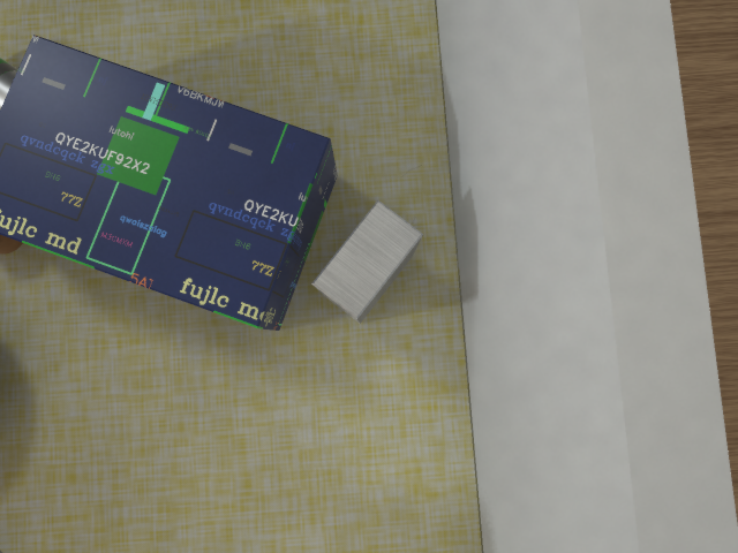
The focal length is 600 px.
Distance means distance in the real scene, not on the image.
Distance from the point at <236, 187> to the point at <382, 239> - 2.7 inches
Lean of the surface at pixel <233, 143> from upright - 90°
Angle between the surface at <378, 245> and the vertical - 90°
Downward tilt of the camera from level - 84°
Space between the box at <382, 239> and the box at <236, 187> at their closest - 0.6 inches
